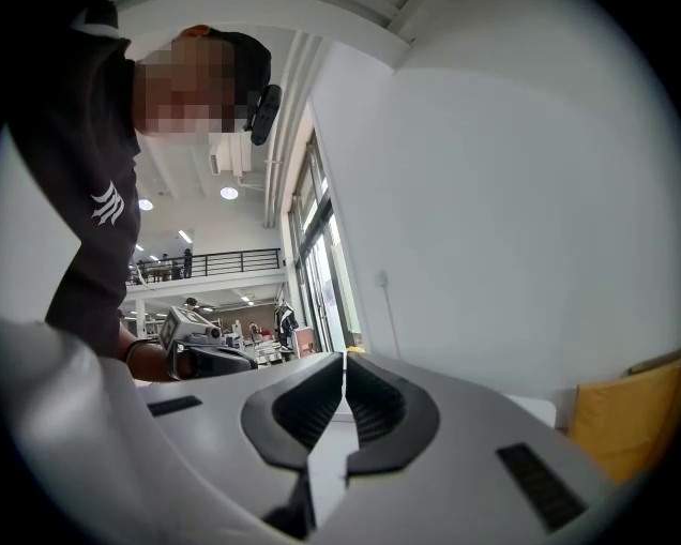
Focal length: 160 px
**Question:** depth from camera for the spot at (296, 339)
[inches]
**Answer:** I'd say 140.1 in.

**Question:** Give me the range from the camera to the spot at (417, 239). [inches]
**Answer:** 29.5 in from the camera.

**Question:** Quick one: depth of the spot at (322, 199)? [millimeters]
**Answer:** 2308 mm or so.

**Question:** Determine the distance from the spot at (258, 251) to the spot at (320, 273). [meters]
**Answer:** Around 3.719 m, point to point.

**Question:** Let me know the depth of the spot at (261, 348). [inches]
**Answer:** It's about 144.5 in away.

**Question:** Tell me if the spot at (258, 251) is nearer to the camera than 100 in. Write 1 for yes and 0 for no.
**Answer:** 0

